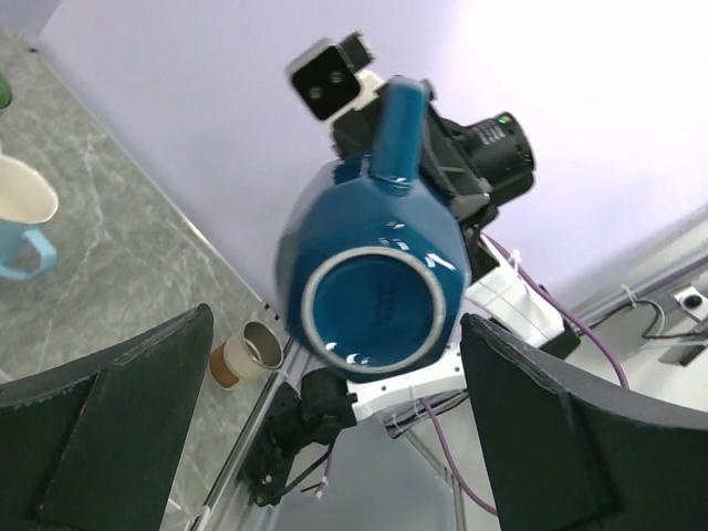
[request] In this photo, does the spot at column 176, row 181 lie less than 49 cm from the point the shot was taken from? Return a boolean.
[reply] False
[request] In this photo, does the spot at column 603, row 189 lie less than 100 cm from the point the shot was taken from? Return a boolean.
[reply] True
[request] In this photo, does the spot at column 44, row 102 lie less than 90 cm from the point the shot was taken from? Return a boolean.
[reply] True
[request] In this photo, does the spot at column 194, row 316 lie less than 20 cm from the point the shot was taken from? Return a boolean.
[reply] True
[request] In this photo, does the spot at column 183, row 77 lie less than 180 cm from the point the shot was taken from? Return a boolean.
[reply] True
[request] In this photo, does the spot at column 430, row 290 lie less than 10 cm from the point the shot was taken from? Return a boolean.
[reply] False
